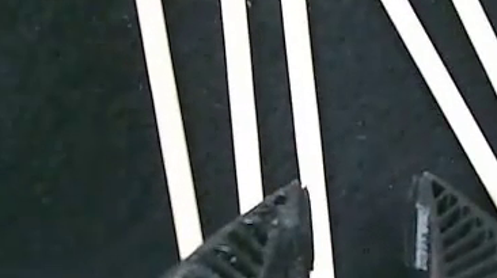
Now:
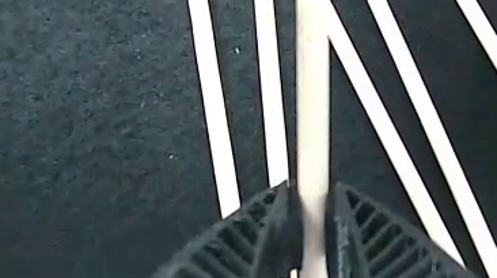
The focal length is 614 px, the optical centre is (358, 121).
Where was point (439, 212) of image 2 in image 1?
out of view
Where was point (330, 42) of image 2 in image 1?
out of view
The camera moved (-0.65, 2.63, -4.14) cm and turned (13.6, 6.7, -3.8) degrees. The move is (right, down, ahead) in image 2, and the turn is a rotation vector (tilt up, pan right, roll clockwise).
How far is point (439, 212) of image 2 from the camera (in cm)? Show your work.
Match in image 1: out of view, so can't triangulate
Estimated depth ~ 19.0 cm
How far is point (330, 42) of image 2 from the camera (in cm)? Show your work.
Match in image 1: out of view, so can't triangulate
Estimated depth ~ 19.7 cm
